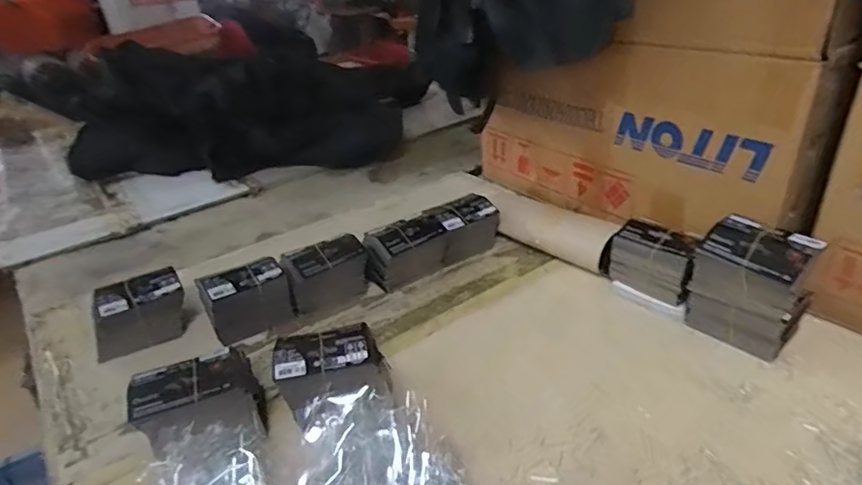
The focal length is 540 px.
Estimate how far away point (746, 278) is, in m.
0.571
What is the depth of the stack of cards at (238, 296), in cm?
71.4
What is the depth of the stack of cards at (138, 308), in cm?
71.0
